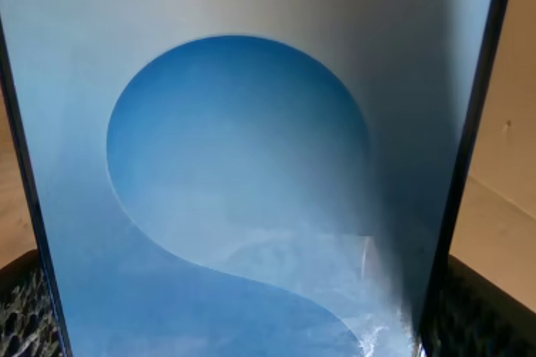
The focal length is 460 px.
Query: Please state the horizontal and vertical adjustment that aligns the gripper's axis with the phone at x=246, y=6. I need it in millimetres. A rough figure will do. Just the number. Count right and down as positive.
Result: [1, -56]
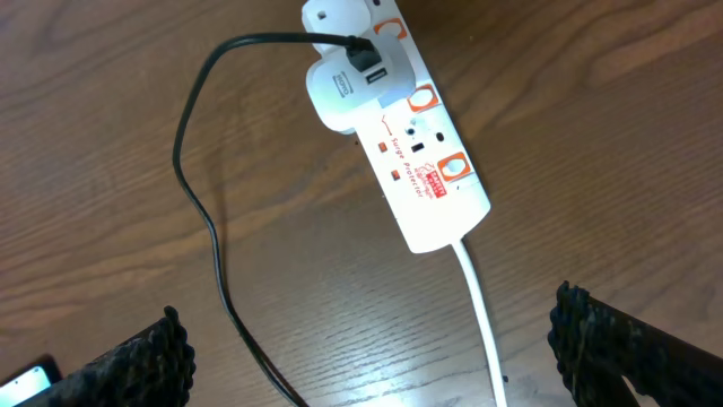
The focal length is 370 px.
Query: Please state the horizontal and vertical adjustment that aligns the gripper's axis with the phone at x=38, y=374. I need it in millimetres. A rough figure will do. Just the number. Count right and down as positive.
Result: [-301, 218]
